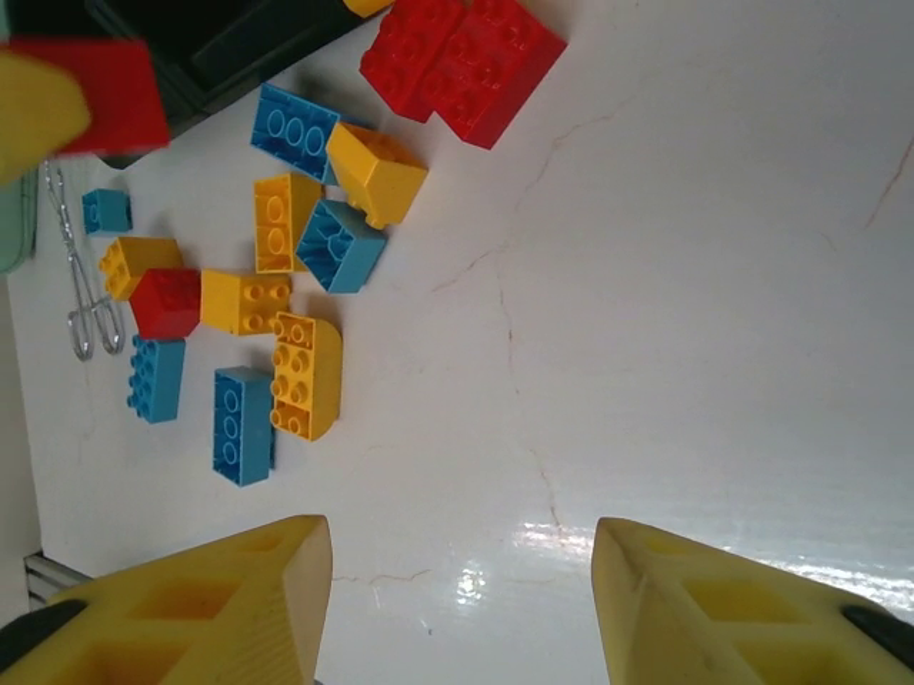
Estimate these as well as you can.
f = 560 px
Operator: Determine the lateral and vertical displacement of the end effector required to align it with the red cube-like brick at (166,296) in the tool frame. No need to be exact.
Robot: You'd move 18 cm left and 6 cm down.
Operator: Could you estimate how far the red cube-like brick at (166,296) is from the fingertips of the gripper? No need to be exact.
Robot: 32 cm in a straight line.
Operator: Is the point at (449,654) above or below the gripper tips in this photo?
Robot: In the photo, the point at (449,654) is below the gripper tips.
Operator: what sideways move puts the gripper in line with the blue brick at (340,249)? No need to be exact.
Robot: Estimate: 6 cm left.
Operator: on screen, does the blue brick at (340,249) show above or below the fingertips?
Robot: The blue brick at (340,249) appears above the fingertips in the image.
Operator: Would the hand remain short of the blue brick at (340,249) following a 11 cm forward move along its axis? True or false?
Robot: true
